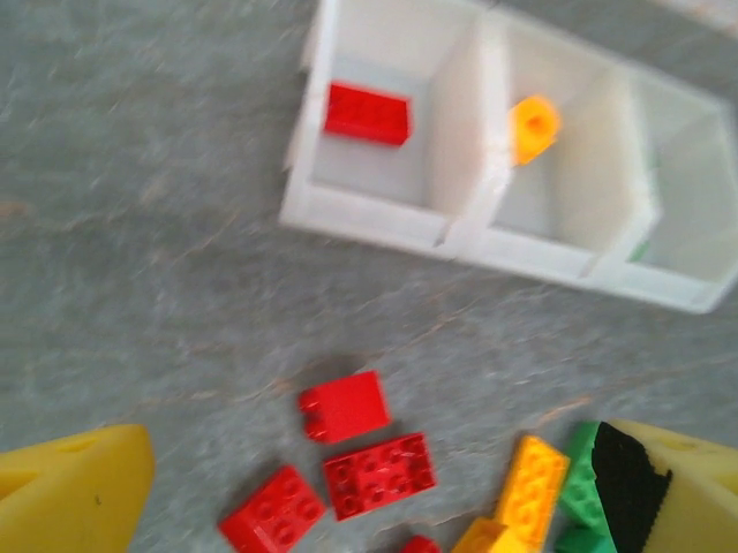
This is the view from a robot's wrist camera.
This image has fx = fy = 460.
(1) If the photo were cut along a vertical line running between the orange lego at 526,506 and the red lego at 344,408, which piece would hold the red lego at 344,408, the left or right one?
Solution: Left.
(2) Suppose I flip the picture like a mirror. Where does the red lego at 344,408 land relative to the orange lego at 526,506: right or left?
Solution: Right.
